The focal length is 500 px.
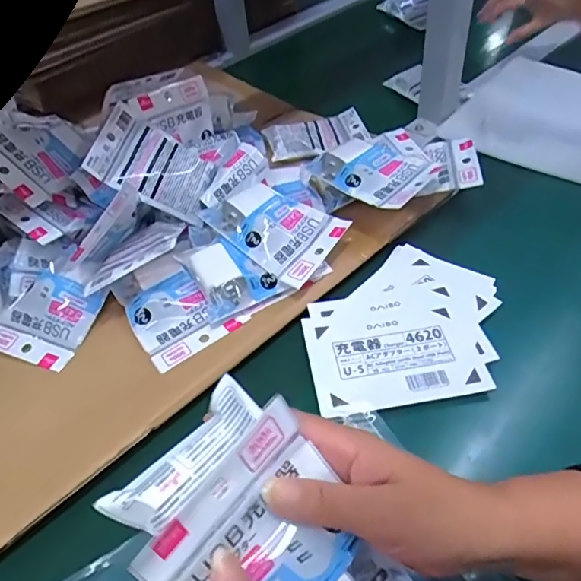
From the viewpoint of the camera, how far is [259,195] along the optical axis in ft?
1.81

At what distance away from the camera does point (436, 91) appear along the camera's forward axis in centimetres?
73.1

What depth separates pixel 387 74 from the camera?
31.93 inches

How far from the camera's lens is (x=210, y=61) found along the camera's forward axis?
0.94m

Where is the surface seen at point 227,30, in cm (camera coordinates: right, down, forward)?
(-12.0, -49.1, 94.9)

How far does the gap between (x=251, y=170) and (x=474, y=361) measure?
307mm

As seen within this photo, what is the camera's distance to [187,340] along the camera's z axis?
471mm

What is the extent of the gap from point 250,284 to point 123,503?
0.28 meters

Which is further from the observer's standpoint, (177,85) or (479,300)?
(177,85)

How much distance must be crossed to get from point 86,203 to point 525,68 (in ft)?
2.27

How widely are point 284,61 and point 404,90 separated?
43.6cm

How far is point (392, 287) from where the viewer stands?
50.6 centimetres

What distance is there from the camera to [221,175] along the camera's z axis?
549mm

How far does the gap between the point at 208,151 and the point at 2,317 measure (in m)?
0.29

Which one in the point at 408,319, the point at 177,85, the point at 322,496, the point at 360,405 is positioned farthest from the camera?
the point at 177,85

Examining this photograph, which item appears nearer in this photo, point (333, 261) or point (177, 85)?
point (333, 261)

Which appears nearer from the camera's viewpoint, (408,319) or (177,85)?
(408,319)

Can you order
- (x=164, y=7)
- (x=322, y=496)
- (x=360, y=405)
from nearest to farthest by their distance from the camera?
(x=322, y=496)
(x=360, y=405)
(x=164, y=7)

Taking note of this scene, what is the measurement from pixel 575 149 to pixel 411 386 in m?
0.44

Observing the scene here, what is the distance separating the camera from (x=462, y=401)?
0.42 meters

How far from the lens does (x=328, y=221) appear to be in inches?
21.06

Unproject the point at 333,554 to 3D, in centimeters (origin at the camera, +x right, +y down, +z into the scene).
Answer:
(2.1, 13.0, 24.8)

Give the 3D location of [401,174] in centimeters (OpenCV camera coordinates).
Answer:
(12.0, -12.5, 54.1)
